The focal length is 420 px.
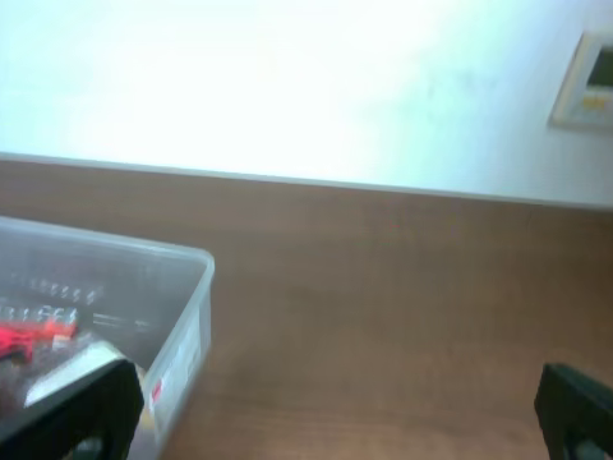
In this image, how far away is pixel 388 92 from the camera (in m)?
0.599

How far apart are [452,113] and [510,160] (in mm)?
129

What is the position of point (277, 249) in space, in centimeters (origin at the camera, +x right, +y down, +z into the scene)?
(-3.6, 2.5, 53.2)

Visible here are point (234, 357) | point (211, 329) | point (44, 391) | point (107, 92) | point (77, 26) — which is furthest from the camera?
point (107, 92)

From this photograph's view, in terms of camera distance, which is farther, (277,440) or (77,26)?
(77,26)

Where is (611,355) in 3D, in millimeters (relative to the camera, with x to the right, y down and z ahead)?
(320, 133, 412)

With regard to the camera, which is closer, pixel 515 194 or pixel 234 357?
pixel 234 357

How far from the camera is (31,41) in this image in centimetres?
59.8

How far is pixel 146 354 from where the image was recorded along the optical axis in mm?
390

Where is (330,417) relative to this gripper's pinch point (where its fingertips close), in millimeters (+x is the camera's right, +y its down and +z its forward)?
(14, 123, 253)

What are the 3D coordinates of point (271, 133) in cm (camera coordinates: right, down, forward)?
(-5.4, -15.0, 64.8)

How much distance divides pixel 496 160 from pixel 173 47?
20.19 inches

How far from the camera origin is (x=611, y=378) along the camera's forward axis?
38.8 cm

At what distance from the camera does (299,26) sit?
1.835 feet

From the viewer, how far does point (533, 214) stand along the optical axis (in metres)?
0.642

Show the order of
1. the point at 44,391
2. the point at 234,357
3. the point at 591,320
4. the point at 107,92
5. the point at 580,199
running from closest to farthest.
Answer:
the point at 44,391, the point at 234,357, the point at 591,320, the point at 107,92, the point at 580,199

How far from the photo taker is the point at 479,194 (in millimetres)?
682

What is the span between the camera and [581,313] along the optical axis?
0.462m

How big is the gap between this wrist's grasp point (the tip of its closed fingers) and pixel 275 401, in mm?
288

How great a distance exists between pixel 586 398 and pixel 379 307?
39.0 centimetres

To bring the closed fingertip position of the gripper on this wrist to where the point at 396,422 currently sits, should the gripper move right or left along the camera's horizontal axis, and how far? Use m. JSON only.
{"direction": "right", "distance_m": 0.070}

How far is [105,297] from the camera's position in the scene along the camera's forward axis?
40.5cm

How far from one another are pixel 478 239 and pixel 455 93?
0.706 ft

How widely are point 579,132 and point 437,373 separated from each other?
468mm

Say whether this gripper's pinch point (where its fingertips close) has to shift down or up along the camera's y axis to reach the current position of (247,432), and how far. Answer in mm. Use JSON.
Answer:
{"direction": "down", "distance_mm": 127}

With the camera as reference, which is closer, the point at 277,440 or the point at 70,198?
the point at 277,440

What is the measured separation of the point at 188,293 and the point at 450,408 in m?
0.254
